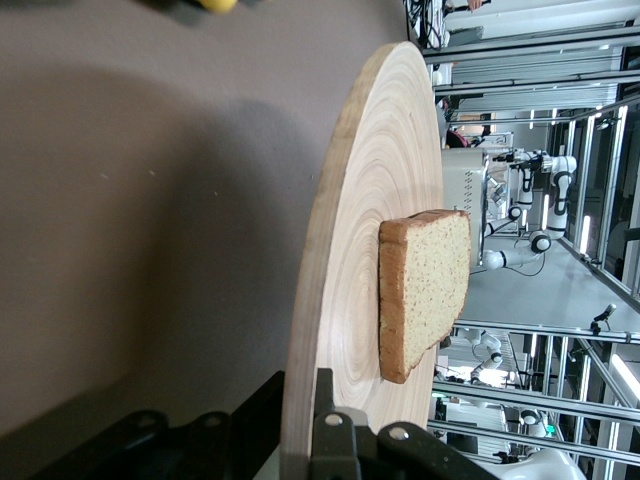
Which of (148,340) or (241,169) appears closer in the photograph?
(148,340)

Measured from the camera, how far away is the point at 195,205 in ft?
0.627

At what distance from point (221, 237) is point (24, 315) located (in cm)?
10.5

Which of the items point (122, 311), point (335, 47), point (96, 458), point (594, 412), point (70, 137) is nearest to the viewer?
point (96, 458)

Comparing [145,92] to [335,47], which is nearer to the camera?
[145,92]

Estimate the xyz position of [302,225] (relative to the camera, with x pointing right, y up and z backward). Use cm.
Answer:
(-1.7, 1.6, -32.2)

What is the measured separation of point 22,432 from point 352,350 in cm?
12.7

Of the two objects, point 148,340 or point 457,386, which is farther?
point 457,386

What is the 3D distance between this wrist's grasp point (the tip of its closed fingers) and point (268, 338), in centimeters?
10.8

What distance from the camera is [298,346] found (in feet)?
0.341

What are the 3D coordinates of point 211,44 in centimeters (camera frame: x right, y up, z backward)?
(-5.8, 10.4, -19.9)

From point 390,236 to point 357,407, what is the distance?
0.090 meters

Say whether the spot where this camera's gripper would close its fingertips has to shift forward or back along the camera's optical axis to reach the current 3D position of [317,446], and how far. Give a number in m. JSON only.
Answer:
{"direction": "back", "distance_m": 0.063}

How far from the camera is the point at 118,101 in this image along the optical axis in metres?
0.146

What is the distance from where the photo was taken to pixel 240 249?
0.231m

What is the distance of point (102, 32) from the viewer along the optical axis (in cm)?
13.9

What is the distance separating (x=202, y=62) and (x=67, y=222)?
4.27 inches

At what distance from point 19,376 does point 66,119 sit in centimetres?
8.2

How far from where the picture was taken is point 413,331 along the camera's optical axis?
228 mm

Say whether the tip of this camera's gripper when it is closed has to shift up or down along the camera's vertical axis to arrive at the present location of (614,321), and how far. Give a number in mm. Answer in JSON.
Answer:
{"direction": "down", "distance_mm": 323}

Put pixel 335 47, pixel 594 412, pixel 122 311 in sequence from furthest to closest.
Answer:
pixel 594 412 → pixel 335 47 → pixel 122 311

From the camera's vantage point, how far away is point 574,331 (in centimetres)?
192.0

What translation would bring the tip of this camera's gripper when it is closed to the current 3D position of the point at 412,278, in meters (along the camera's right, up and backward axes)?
(0.061, 0.043, -0.055)

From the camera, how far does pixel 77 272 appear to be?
0.434ft

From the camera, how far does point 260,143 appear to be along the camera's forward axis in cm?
25.2

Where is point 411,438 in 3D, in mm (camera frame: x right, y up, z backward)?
(24, -54, -107)

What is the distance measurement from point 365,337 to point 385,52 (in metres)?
0.136
